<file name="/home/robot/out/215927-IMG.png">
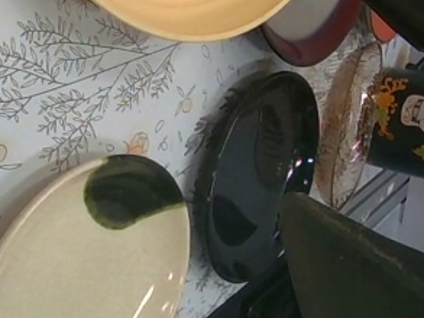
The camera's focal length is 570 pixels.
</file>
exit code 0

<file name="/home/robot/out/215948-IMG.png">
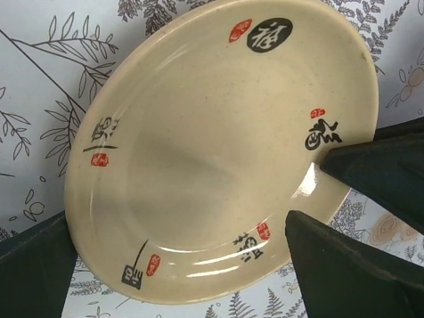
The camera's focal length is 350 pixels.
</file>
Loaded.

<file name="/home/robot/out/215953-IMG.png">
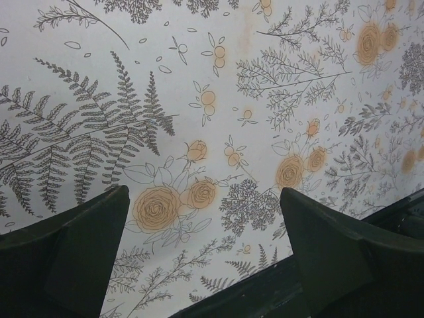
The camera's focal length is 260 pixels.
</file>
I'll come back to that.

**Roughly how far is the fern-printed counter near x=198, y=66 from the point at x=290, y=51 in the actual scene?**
roughly 0.096 m

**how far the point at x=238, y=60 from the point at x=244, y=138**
roughly 0.068 m

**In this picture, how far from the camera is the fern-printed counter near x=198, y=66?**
roughly 0.199 m

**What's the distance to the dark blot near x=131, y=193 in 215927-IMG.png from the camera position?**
roughly 0.293 m

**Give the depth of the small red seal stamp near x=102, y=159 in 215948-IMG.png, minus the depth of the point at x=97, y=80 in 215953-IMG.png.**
-0.040 m

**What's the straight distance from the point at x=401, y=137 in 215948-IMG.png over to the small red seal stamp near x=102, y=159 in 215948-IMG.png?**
roughly 0.141 m

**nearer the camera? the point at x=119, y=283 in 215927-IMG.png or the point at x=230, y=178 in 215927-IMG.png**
the point at x=119, y=283 in 215927-IMG.png

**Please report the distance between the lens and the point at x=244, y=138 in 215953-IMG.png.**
roughly 0.237 m

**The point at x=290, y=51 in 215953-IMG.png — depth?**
roughly 0.238 m

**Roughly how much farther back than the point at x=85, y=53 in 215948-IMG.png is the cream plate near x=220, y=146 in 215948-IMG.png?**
roughly 0.042 m

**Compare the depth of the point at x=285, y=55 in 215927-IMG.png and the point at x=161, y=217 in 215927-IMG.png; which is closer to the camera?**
the point at x=161, y=217 in 215927-IMG.png

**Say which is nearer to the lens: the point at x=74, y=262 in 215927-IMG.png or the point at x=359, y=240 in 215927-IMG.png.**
the point at x=359, y=240 in 215927-IMG.png

